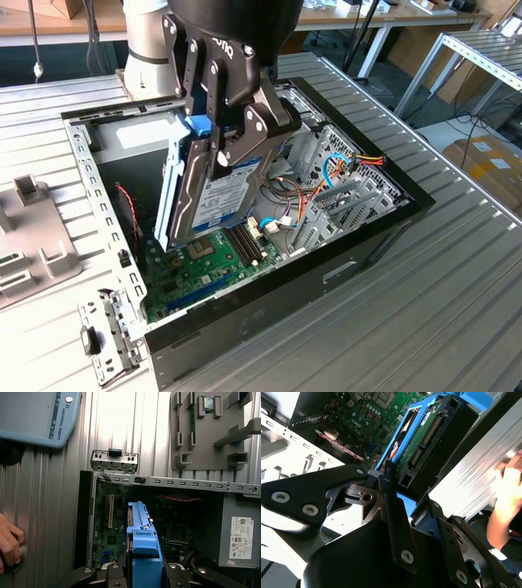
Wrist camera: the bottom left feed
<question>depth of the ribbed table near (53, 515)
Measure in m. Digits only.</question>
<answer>0.43</answer>
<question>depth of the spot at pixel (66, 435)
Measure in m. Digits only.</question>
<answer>0.40</answer>
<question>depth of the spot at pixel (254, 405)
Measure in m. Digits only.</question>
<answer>0.45</answer>
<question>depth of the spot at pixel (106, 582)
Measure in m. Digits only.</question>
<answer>0.09</answer>
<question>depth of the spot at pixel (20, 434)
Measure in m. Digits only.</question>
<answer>0.40</answer>
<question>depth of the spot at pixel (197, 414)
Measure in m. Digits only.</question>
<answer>0.44</answer>
